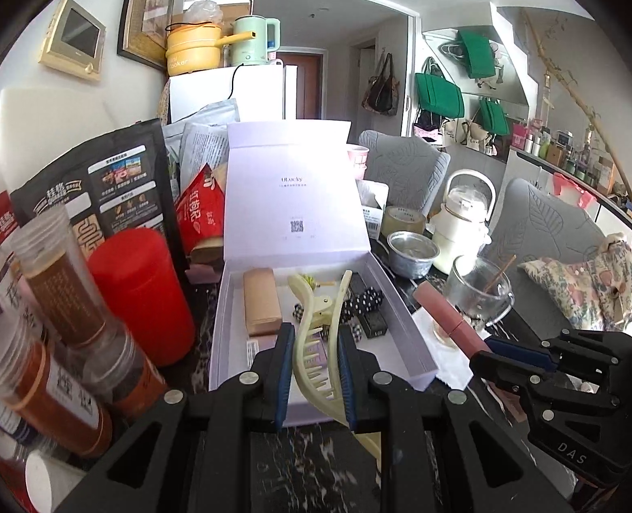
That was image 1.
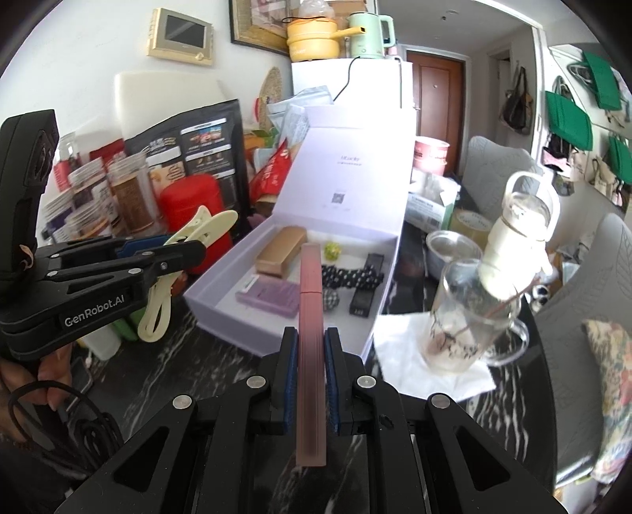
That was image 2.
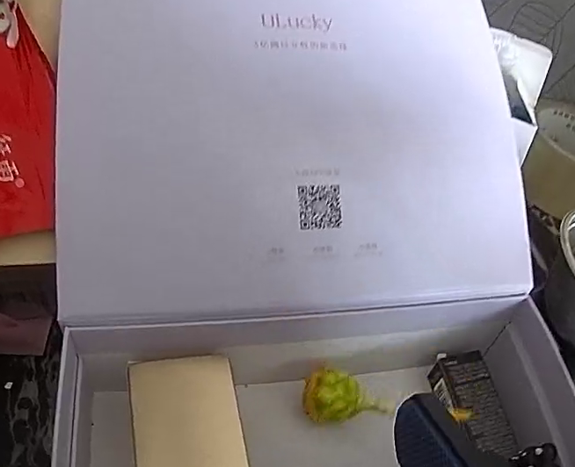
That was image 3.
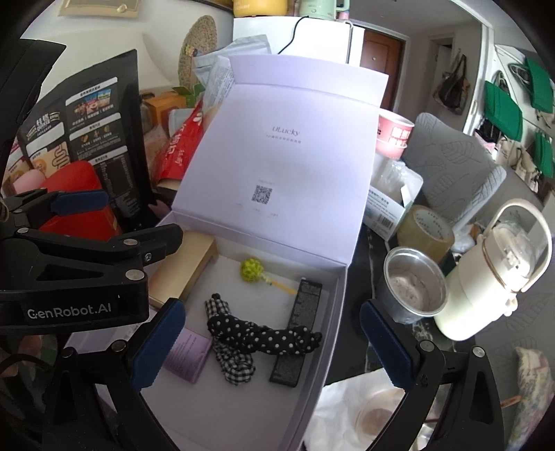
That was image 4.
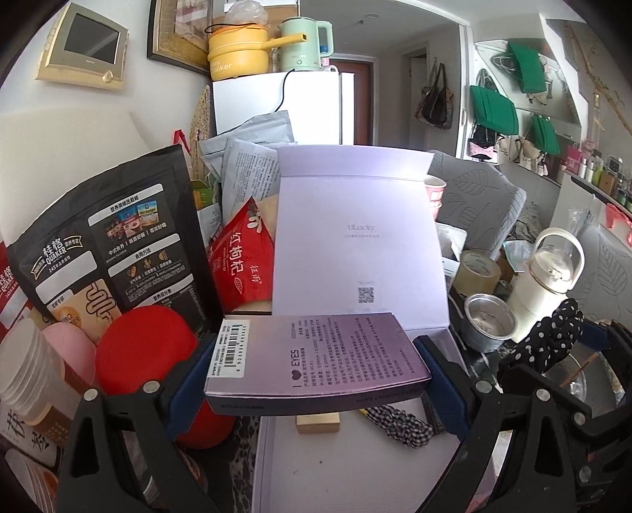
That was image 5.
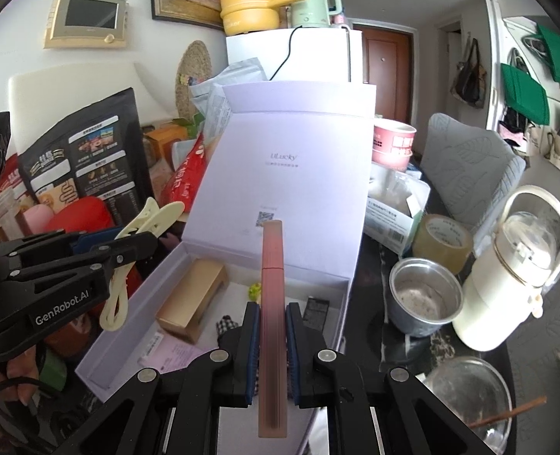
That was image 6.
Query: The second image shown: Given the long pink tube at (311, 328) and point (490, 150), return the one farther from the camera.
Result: point (490, 150)
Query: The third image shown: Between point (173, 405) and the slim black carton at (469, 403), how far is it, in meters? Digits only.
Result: 0.143
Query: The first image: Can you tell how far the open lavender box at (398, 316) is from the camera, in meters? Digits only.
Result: 0.297
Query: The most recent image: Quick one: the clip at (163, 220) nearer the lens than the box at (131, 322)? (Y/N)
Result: Y
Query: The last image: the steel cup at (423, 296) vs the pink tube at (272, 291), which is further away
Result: steel cup
